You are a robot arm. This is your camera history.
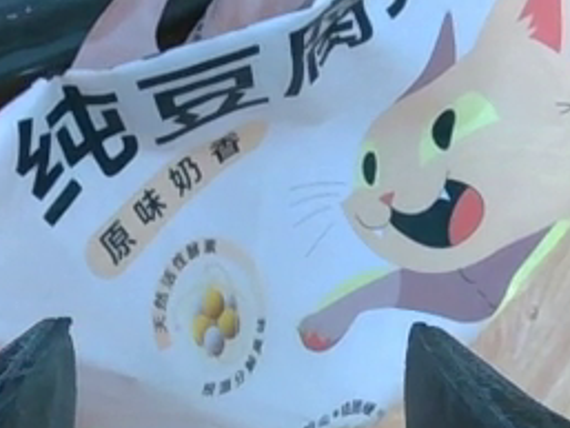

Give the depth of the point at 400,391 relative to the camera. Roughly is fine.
Maybe 28cm.
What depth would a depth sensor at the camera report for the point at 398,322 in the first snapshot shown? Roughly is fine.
I'd say 27cm.
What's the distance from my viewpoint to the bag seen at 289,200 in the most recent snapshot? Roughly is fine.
25cm, roughly.
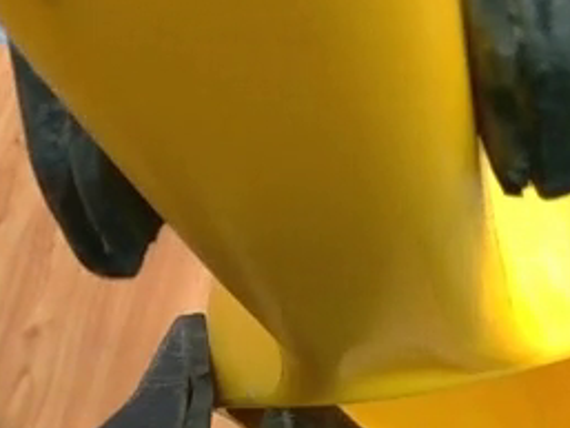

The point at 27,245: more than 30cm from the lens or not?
Yep
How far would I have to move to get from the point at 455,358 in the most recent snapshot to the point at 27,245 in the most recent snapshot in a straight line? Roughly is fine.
approx 57cm
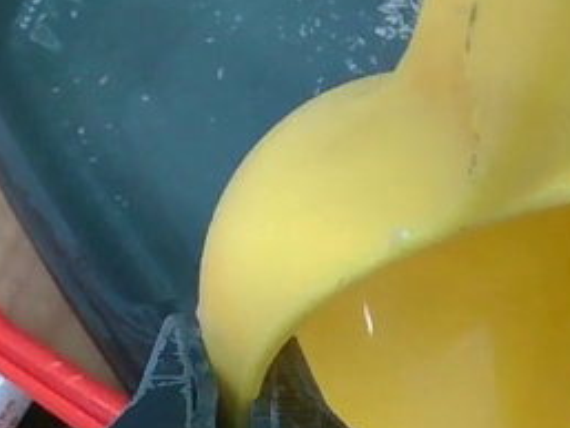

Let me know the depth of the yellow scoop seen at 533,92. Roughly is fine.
Around 11cm.
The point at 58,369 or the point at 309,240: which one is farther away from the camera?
Looks like the point at 58,369.
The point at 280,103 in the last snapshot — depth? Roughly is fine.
Roughly 52cm.
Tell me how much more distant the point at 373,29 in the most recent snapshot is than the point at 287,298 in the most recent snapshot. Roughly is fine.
Around 40cm, I think.
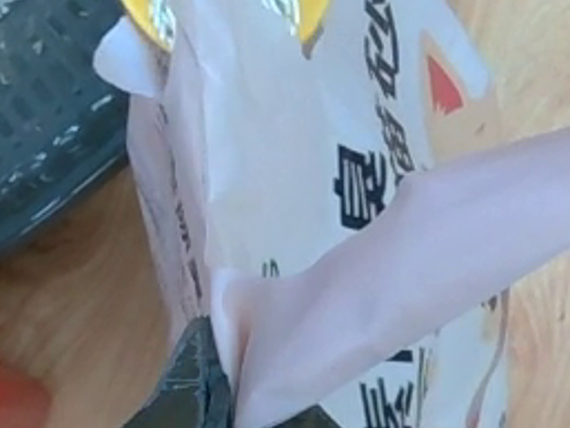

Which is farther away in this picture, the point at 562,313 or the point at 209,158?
The more distant is the point at 562,313.
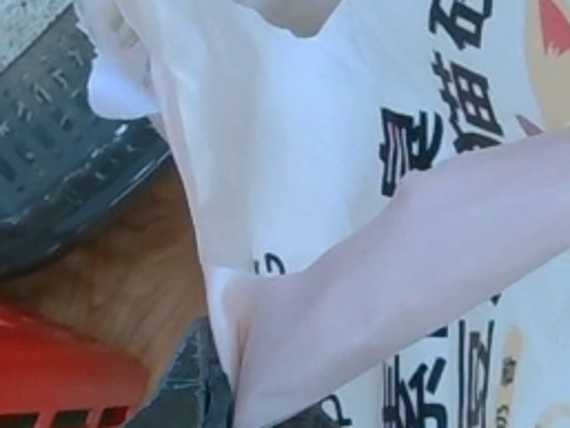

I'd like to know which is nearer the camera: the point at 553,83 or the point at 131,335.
The point at 553,83, it seems.
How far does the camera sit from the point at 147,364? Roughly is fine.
Somewhere near 42cm.
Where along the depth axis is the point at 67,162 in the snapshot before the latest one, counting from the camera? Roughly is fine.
It's 36cm away.
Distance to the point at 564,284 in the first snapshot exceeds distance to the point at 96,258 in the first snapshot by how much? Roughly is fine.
The point at 564,284 in the first snapshot sits 16cm further back.
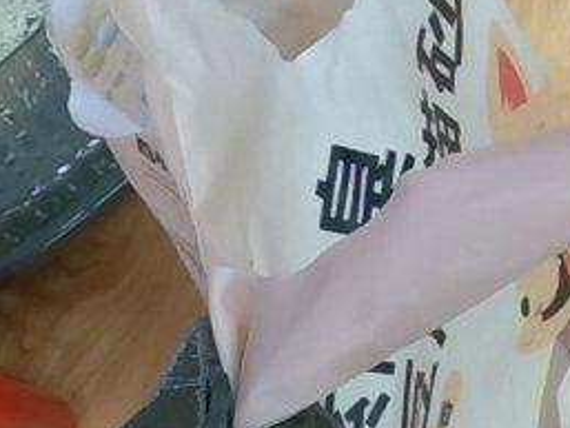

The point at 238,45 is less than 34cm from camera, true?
Yep
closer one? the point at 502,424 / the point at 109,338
The closer one is the point at 502,424.
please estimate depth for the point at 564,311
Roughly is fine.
Estimated at 30cm.
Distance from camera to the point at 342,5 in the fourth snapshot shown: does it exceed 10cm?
Yep
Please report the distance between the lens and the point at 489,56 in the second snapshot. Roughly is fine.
About 6cm from the camera.
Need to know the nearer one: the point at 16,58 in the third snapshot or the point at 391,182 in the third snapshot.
The nearer one is the point at 391,182 in the third snapshot.
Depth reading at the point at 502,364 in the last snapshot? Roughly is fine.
Close to 26cm.
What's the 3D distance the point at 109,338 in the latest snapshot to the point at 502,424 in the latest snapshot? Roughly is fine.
21cm
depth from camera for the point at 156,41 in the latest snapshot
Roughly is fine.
I'd say 14cm.
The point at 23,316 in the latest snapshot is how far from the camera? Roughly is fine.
Roughly 43cm.
